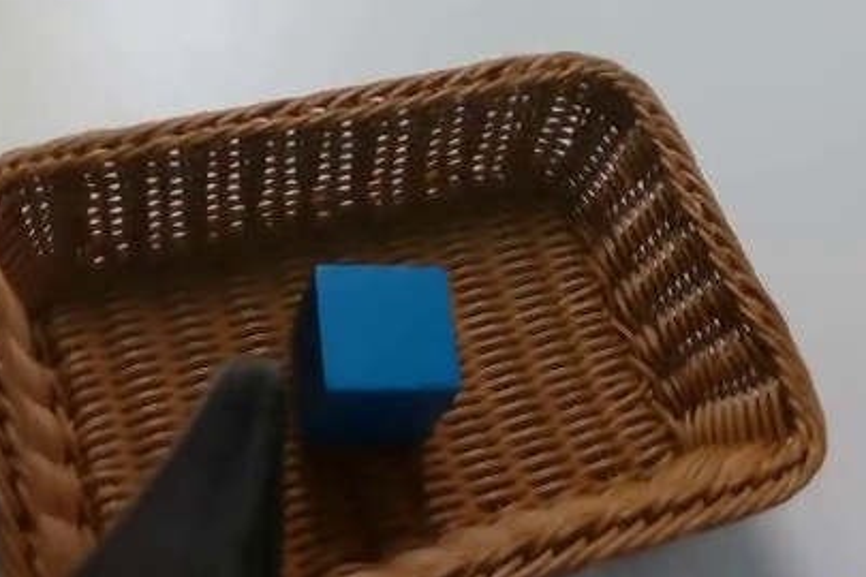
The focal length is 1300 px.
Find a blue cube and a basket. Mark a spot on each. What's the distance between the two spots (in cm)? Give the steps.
Blue cube: at (381, 349), depth ≈ 46.9 cm
Basket: at (689, 285), depth ≈ 53.9 cm
Difference in the image plane ≈ 13.0 cm
Depth difference = 53.9 − 46.9 = 7.0 cm
Straight-line distance = √(difference in the image plane² + depth difference²) = √(13.0² + 7.0²) = 14.8 cm
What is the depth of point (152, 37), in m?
0.604
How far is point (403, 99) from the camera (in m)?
0.533
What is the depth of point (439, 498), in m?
0.499
